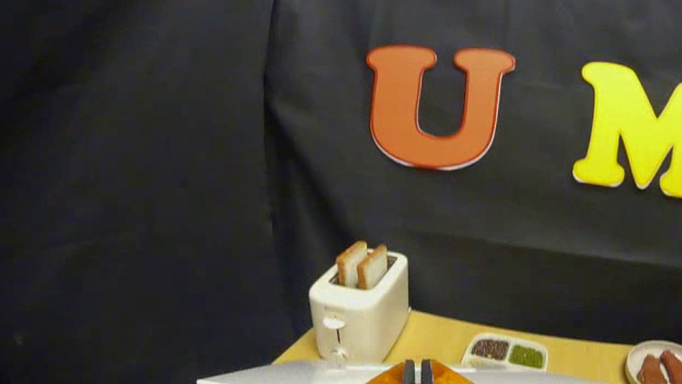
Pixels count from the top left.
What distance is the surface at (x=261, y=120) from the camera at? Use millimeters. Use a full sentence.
The distance from the camera to the surface at (x=261, y=120) is 846 millimeters.
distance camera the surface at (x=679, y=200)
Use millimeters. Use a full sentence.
The surface at (x=679, y=200) appears at a camera distance of 468 millimeters.
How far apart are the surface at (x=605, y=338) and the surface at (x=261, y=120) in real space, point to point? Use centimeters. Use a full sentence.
The segment joining the surface at (x=605, y=338) and the surface at (x=261, y=120) has a length of 103.2 centimeters.
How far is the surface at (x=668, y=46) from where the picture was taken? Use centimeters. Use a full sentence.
In camera coordinates, the surface at (x=668, y=46) has a depth of 42.7 centimeters.
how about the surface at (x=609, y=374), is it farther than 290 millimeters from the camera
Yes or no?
yes
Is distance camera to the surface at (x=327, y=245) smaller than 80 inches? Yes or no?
yes
